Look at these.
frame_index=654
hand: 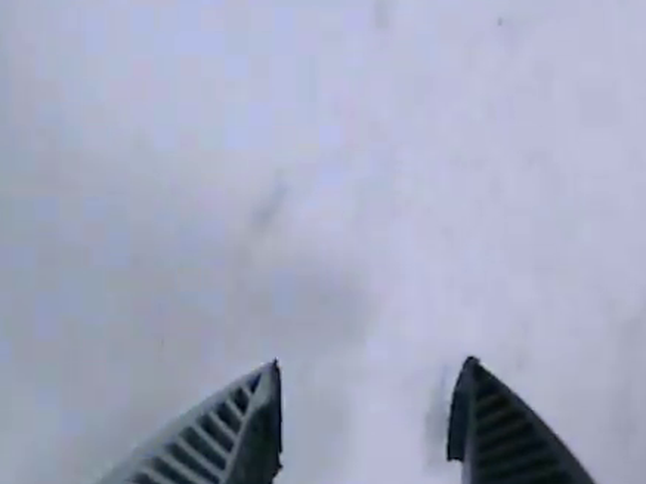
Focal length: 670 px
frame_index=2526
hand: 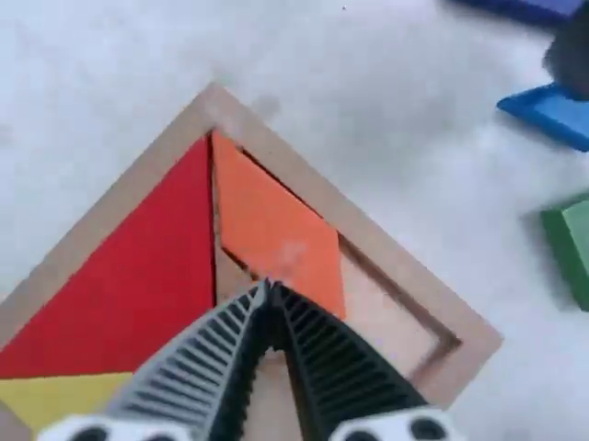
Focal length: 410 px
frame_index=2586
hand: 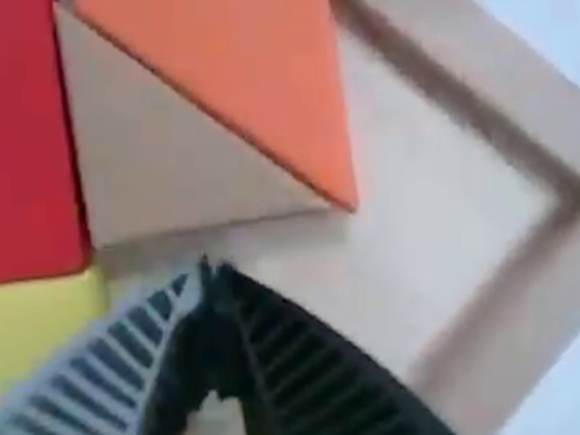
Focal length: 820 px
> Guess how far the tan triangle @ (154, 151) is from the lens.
11.2 centimetres.
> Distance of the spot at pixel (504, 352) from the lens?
12.4 centimetres.
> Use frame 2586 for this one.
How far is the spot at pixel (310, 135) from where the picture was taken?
11.4 centimetres.
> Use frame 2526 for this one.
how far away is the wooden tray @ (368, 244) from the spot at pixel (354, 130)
3.8 centimetres.
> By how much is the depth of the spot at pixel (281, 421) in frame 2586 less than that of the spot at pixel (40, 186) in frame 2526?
3.3 centimetres.
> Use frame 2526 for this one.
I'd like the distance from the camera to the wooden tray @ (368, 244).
12.5 centimetres.
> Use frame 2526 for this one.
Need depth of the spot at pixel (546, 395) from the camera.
13.1 centimetres.
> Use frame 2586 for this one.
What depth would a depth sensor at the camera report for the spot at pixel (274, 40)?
11.2 centimetres.
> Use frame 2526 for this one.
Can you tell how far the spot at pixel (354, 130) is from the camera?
13.4 centimetres.
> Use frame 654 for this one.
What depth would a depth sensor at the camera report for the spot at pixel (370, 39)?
14.8 centimetres.
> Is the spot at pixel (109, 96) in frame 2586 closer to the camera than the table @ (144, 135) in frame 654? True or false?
True.
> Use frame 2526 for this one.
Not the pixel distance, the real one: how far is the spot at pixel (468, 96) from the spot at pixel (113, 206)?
11.6 centimetres.
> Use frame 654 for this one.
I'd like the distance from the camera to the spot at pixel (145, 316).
14.4 centimetres.
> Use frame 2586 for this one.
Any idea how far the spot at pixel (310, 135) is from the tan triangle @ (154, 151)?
2.2 centimetres.
